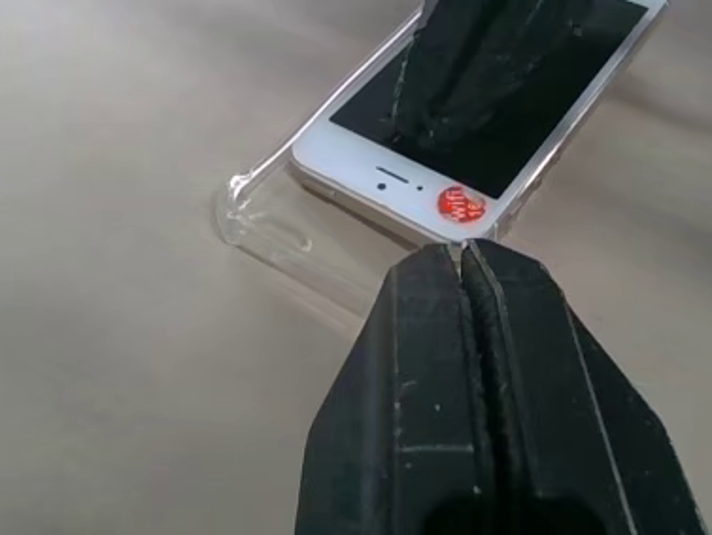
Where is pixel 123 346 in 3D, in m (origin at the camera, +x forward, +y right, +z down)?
(0.163, -0.050, 0.017)

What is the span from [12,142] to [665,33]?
0.663 ft

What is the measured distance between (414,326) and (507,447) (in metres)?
0.02

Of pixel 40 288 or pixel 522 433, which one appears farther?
pixel 40 288

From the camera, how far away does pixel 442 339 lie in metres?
0.07

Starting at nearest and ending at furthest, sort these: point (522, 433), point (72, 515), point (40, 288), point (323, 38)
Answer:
point (522, 433), point (72, 515), point (40, 288), point (323, 38)

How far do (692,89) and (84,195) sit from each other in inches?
7.09

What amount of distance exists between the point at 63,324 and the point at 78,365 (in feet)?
0.04

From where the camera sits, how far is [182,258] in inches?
6.99

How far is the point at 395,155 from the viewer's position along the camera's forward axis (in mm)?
188

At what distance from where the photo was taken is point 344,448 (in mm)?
64

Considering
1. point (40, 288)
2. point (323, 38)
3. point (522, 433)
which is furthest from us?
point (323, 38)

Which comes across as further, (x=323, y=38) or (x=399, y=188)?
(x=323, y=38)

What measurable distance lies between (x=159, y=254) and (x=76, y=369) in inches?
1.31

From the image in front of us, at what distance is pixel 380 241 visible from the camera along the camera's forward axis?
0.18 metres

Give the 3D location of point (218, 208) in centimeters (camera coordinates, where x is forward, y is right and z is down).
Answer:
(18.6, -3.4, -1.5)

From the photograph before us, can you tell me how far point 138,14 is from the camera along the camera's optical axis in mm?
229

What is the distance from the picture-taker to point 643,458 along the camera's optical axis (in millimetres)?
62

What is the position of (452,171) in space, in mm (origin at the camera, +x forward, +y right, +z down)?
(185, 24, -24)

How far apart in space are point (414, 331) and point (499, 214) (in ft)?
0.38

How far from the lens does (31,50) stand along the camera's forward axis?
21.7cm

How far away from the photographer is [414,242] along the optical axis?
182 millimetres

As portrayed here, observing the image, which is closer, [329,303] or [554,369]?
[554,369]
